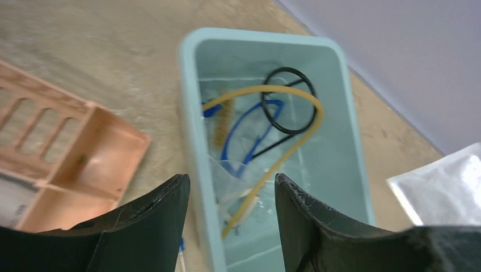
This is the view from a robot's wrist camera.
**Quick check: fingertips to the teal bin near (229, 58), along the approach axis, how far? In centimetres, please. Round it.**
roughly 18 cm

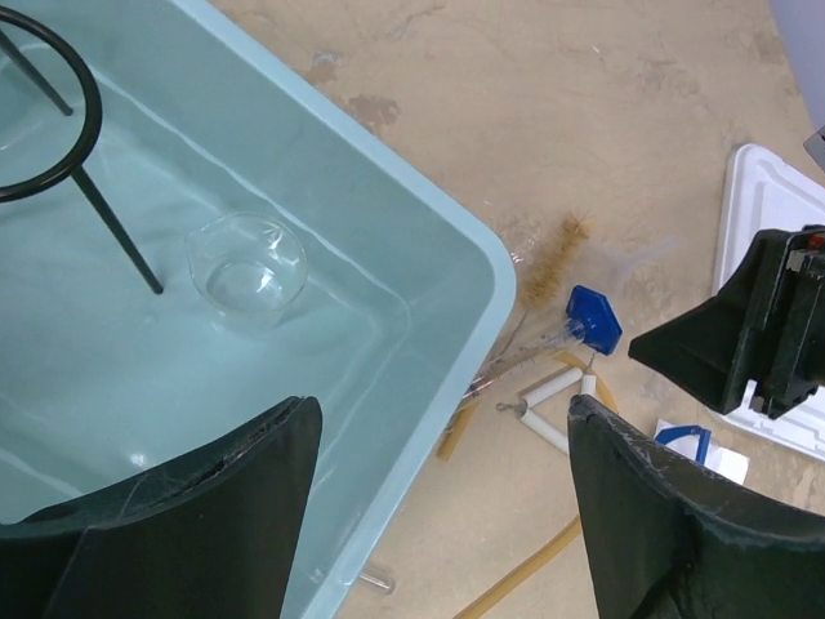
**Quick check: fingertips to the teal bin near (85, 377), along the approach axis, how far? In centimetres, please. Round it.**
roughly 10 cm

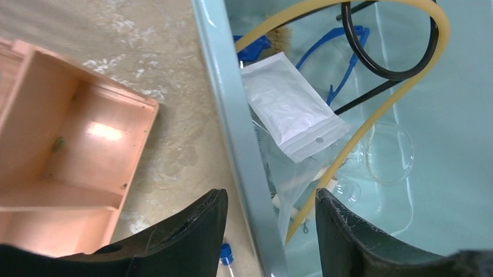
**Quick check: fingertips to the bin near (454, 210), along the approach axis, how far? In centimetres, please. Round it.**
roughly 5 cm

